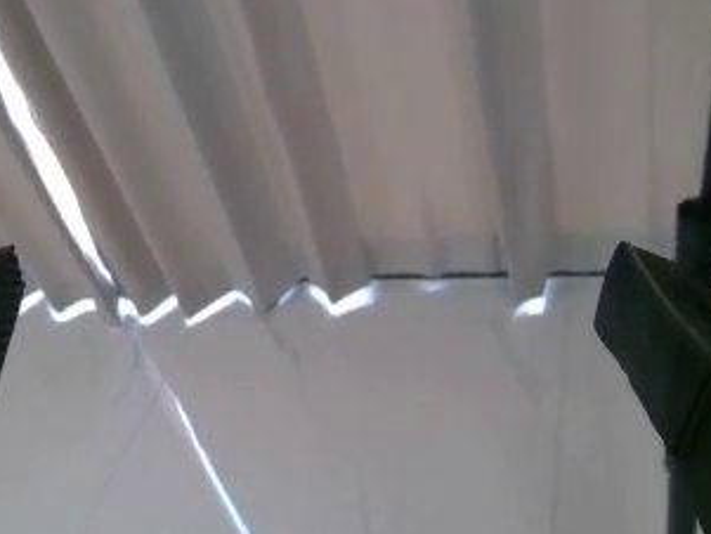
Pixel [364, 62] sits 54.1 inches from the camera.
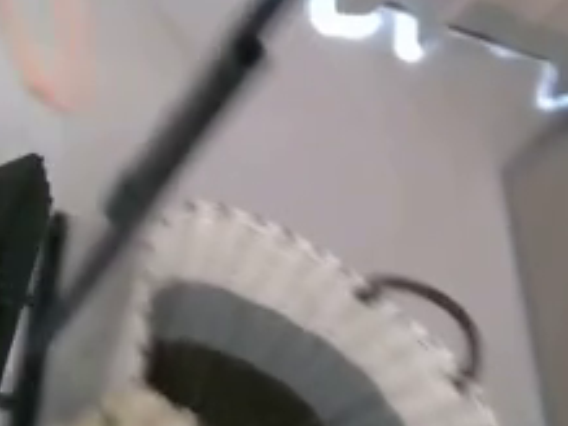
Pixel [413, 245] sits 59.6 inches from the camera.
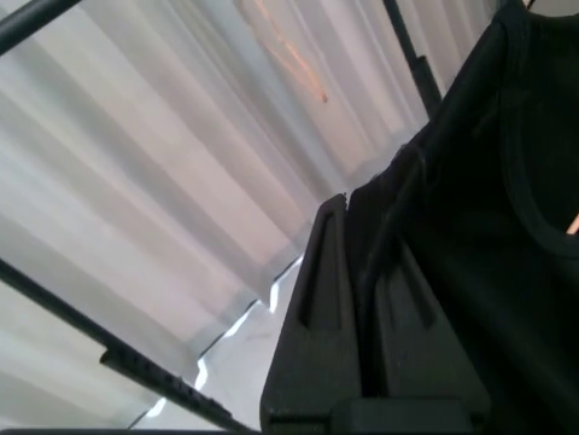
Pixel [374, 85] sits 62.8 inches from the camera.
